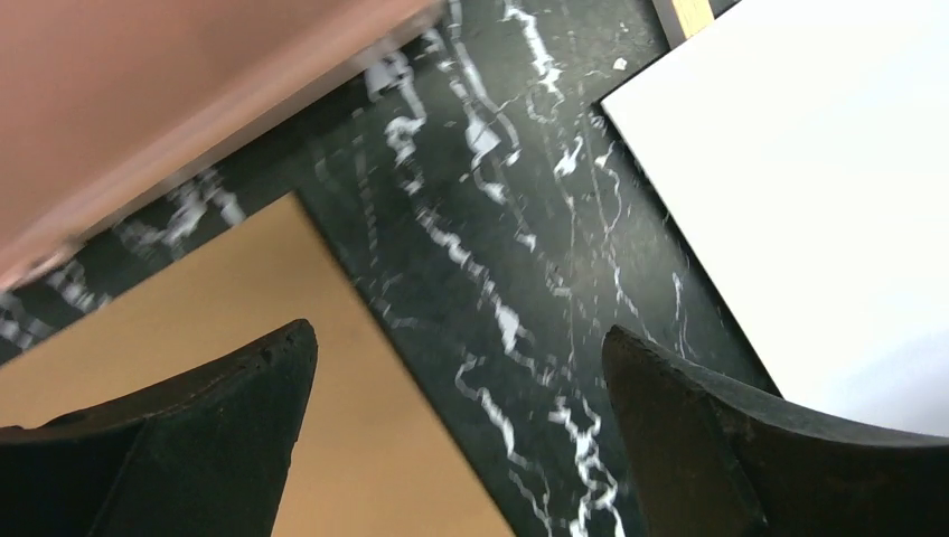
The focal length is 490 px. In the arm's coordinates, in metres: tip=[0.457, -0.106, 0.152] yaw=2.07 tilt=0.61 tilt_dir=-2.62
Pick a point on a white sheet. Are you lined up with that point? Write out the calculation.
White sheet: at (782, 122)
Where the gripper would land if lowered vertically: (464, 244)
Error right in the image ≈ 0.167 m
Error up in the image ≈ 0.068 m
Image right, in the arm's axes = (cos(yaw), sin(yaw)) = (cos(2.07), sin(2.07)) = (-0.479, 0.878)
Image up, in the arm's axes = (-sin(yaw), cos(yaw)) = (-0.878, -0.479)
Move = error right · image right + error up · image up = 0.167 · (-0.479, 0.878) + 0.068 · (-0.878, -0.479) = (-0.140, 0.114) m
New position = tip + move = (0.457, -0.106) + (-0.140, 0.114) = (0.317, 0.008) m
Length of the move = √((-0.140)² + 0.114²) = 0.181 m
Lined up (within 0.02 m)? 0.181 ≥ 0.02, so no
